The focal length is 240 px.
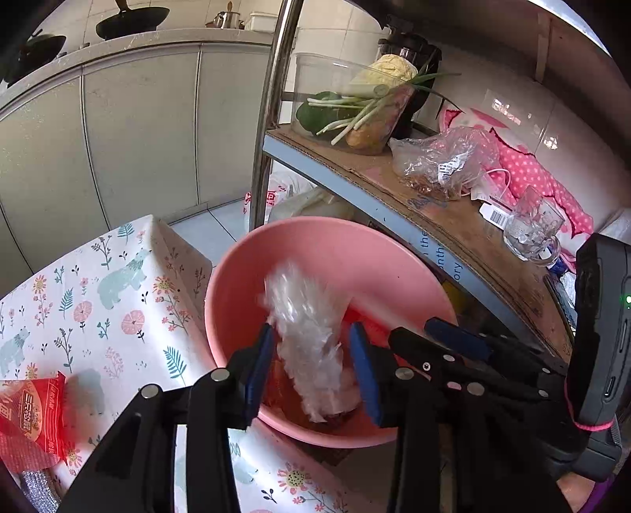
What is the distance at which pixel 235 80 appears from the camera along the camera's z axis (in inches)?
25.16

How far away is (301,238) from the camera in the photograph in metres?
0.263

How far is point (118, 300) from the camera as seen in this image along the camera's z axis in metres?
0.154

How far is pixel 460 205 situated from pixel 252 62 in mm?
840

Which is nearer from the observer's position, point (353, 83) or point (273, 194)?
point (353, 83)

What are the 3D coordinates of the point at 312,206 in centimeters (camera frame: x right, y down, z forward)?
(-0.2, -13.0, 50.2)

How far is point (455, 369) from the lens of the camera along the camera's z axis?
9.8cm

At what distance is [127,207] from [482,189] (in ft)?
3.360

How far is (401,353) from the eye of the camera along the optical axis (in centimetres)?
14.2

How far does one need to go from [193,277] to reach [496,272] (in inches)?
14.71

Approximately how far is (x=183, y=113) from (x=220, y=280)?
76.6 centimetres

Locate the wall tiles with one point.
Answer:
(524, 118)

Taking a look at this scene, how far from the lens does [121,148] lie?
52.0 centimetres

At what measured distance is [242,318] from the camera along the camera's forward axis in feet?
0.714

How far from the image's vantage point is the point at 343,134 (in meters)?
0.345

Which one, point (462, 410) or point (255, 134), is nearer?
point (462, 410)

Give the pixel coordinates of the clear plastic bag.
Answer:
(307, 339)

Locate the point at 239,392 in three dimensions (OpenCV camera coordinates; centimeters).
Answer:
(-2.6, 4.3, 7.4)

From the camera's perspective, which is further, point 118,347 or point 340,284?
point 340,284
